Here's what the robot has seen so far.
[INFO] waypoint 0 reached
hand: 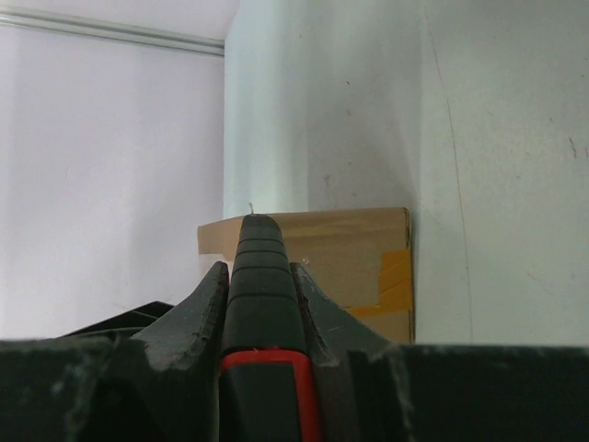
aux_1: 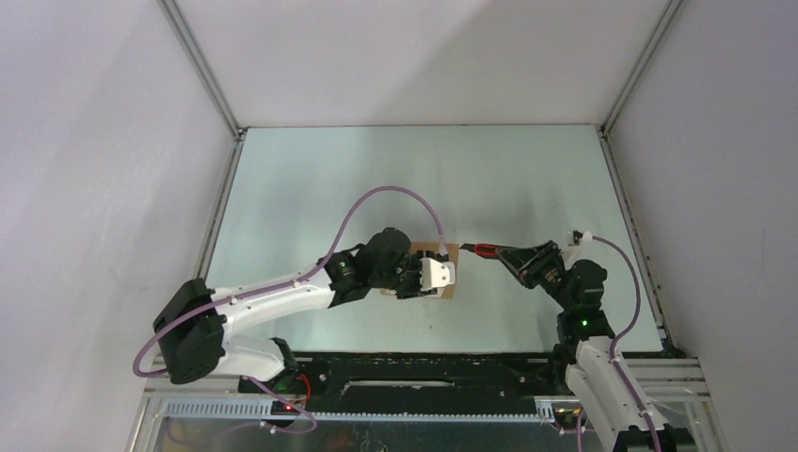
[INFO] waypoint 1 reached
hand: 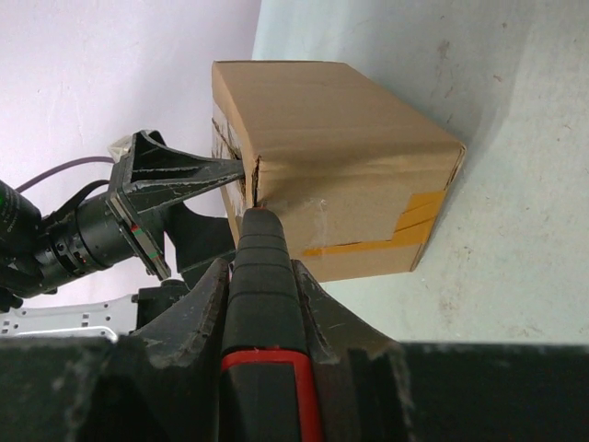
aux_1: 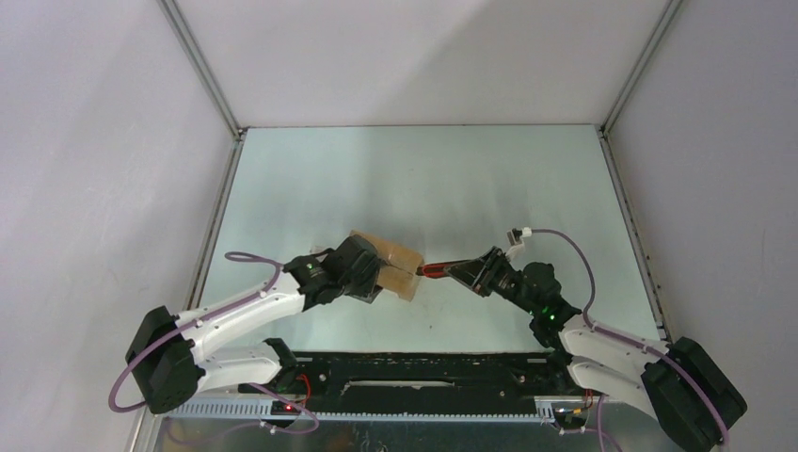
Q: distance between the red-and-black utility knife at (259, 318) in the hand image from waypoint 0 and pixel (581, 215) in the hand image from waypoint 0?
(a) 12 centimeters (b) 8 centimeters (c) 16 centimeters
c
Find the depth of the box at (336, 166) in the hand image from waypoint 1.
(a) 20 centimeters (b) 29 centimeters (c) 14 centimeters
a
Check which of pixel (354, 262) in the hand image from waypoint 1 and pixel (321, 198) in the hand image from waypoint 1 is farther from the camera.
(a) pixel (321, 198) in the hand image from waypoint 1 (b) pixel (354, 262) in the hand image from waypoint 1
b
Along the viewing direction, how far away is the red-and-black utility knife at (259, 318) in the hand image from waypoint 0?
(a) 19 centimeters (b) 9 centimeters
b
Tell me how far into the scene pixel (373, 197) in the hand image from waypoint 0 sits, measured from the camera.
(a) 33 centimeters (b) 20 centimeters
a
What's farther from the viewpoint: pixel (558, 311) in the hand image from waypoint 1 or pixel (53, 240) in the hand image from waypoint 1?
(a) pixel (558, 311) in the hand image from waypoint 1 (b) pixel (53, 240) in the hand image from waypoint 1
b
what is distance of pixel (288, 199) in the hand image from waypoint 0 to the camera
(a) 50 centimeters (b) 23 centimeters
a
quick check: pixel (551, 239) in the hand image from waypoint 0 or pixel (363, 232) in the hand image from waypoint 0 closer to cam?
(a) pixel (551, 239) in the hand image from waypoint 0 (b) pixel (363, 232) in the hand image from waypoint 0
a
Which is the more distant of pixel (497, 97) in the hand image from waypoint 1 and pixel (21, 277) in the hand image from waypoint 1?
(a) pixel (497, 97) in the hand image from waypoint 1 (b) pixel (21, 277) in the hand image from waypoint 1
b
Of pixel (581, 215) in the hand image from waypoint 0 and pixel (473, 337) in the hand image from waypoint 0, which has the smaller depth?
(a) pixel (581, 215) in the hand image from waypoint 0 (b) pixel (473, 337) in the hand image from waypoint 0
a
